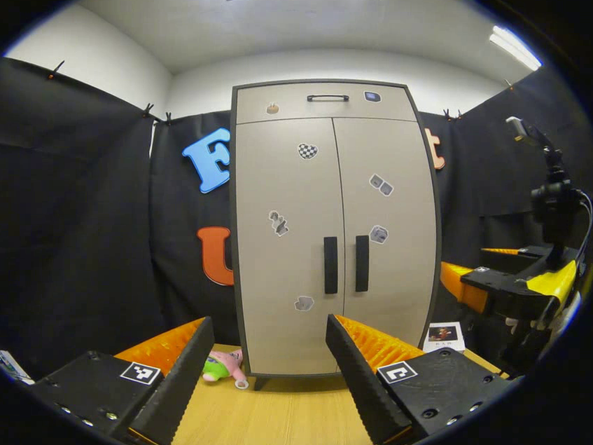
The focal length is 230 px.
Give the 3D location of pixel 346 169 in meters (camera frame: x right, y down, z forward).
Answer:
(0.120, -0.142, 0.510)

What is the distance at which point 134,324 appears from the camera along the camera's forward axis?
26.98 inches

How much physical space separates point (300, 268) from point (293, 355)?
284 mm

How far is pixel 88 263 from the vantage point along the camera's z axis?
542 millimetres

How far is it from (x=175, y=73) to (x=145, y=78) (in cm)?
38.9

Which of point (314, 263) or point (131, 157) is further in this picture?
point (131, 157)

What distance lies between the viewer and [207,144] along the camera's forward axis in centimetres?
97.1

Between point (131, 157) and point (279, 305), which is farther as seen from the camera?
point (131, 157)

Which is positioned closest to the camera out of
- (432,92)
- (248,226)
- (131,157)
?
(248,226)

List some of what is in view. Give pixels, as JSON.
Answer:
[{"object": "wooden table", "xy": [277, 422]}]

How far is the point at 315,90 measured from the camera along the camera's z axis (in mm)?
518

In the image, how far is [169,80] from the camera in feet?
4.35

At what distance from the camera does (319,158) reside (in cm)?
50.9

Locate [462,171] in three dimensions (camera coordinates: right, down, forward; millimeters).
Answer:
(780, -264, 809)

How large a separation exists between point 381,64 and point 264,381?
2.22 metres

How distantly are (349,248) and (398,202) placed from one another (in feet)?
0.59

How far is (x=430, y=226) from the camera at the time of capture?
1.640 feet

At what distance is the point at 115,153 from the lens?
0.68 m
